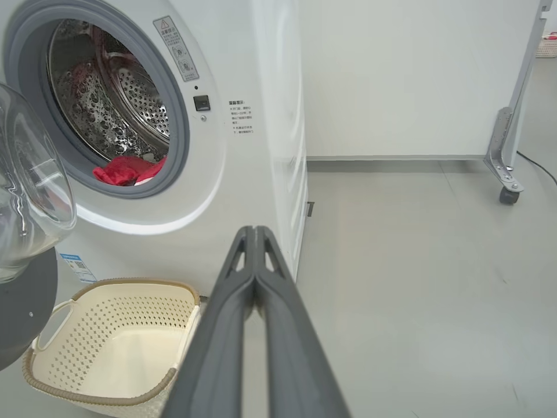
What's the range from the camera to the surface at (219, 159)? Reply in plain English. The camera is separated from the surface at (219, 159) by 43.8 centimeters.
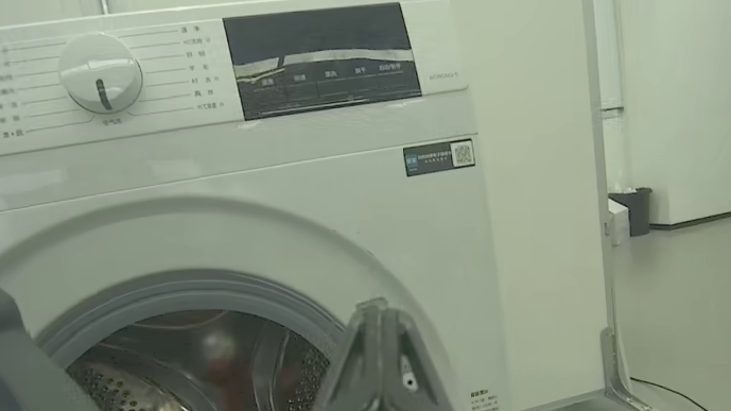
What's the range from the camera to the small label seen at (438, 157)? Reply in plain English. The camera is separated from the small label seen at (438, 157) by 44.4 centimeters.
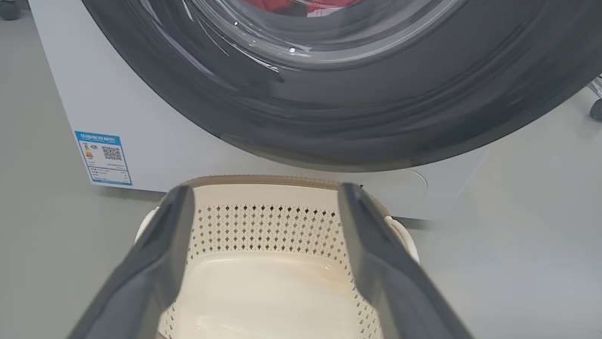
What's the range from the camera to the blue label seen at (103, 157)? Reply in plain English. The camera is separated from the blue label seen at (103, 157) by 49.4 centimeters.
